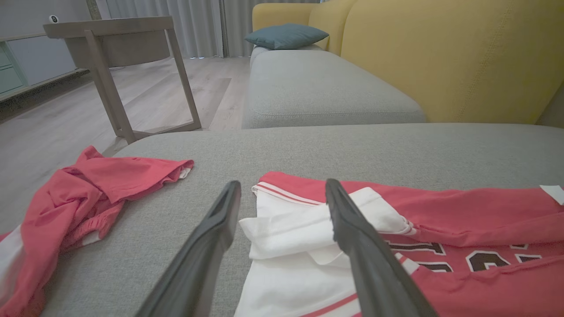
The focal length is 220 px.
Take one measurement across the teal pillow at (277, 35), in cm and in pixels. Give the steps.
True size ≈ 66.5 cm
Endpoints: (244, 37), (328, 34)
Size in pixels = √((328 − 244)² + (37 − 34)²) = 84 px
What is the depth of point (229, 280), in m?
0.188
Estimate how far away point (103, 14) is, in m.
2.854
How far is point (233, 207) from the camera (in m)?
0.090
